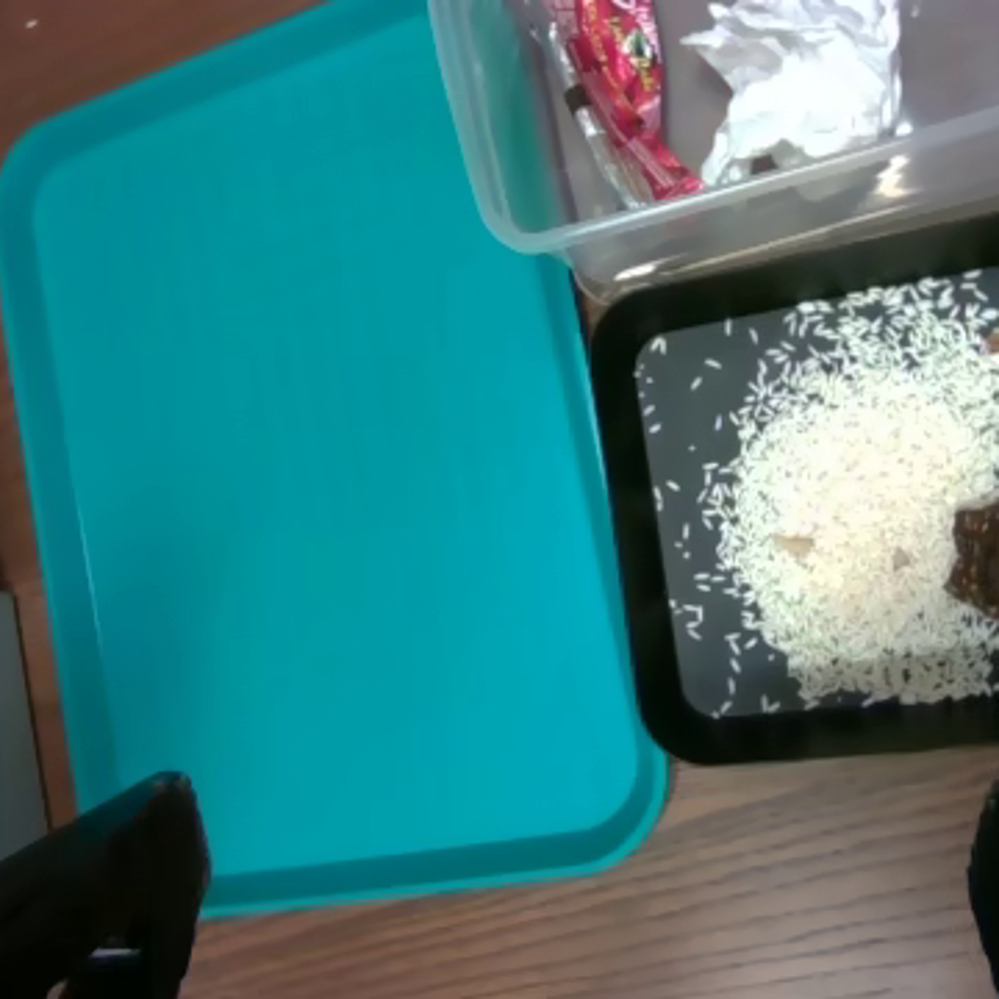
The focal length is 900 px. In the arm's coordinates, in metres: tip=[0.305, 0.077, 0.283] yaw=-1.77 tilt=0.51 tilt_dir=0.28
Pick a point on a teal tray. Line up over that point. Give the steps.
Teal tray: at (303, 389)
Spot straight below the gripper: (757, 592)
Error right in the image: about -0.216 m
Error up in the image: about 0.091 m
Image right, in the arm's axes = (cos(yaw), sin(yaw)) = (cos(-1.77), sin(-1.77)) = (-0.198, -0.980)
Image up, in the arm's axes = (-sin(yaw), cos(yaw)) = (0.980, -0.198)
Move = error right * image right + error up * image up = -0.216 * (-0.198, -0.980) + 0.091 * (0.980, -0.198) = (0.132, 0.194) m
Goal = tip + move = (0.305, 0.077) + (0.132, 0.194) = (0.437, 0.271) m
Length of the move = sqrt(0.132^2 + 0.194^2) = 0.235 m
Lined up already (within 0.02 m)? 0.235 >= 0.02, so no
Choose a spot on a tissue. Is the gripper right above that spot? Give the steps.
Tissue: at (803, 54)
Spot straight below the gripper: (757, 592)
Error right in the image: about 0.020 m
Error up in the image: about 0.200 m
Image right, in the arm's axes = (cos(yaw), sin(yaw)) = (cos(-1.77), sin(-1.77)) = (-0.198, -0.980)
Image up, in the arm's axes = (-sin(yaw), cos(yaw)) = (0.980, -0.198)
Move = error right * image right + error up * image up = 0.020 * (-0.198, -0.980) + 0.200 * (0.980, -0.198) = (0.192, -0.059) m
Goal = tip + move = (0.305, 0.077) + (0.192, -0.059) = (0.497, 0.018) m
Length of the move = sqrt(0.192^2 + (-0.059)^2) = 0.201 m
Lined up (within 0.02 m)? 0.201 >= 0.02, so no
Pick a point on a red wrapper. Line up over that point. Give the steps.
Red wrapper: at (636, 84)
Spot straight below the gripper: (757, 592)
Error right in the image: about -0.049 m
Error up in the image: about 0.212 m
Image right, in the arm's axes = (cos(yaw), sin(yaw)) = (cos(-1.77), sin(-1.77)) = (-0.198, -0.980)
Image up, in the arm's axes = (-sin(yaw), cos(yaw)) = (0.980, -0.198)
Move = error right * image right + error up * image up = -0.049 * (-0.198, -0.980) + 0.212 * (0.980, -0.198) = (0.217, 0.006) m
Goal = tip + move = (0.305, 0.077) + (0.217, 0.006) = (0.522, 0.083) m
Length of the move = sqrt(0.217^2 + 0.006^2) = 0.217 m
Lined up already (within 0.02 m)? 0.217 >= 0.02, so no
